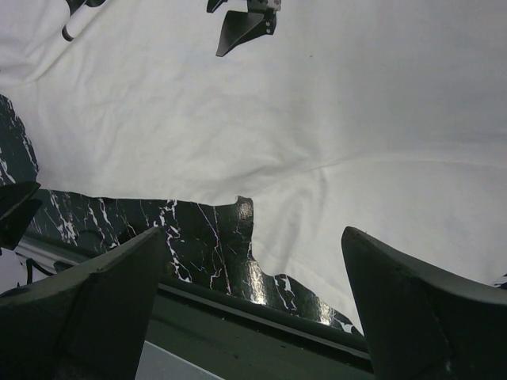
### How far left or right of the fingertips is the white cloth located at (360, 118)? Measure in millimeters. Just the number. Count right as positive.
73

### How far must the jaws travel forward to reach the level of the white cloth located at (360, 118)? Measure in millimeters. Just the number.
95

